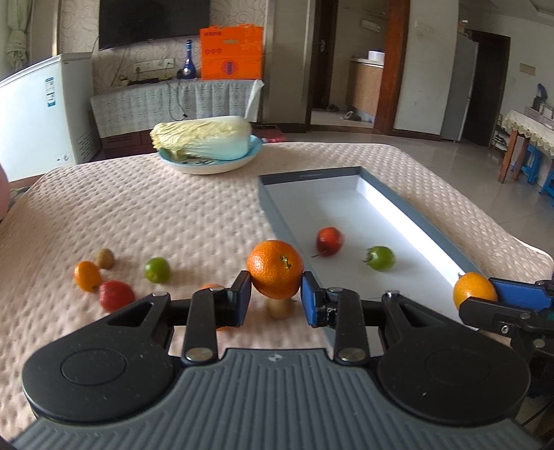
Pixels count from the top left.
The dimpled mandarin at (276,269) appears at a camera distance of 0.143 meters.
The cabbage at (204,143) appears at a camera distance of 0.438 meters.
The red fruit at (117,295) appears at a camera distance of 0.191 meters.
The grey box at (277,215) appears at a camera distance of 0.282 meters.
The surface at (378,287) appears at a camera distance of 0.245 meters.
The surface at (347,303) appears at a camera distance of 0.092 meters.
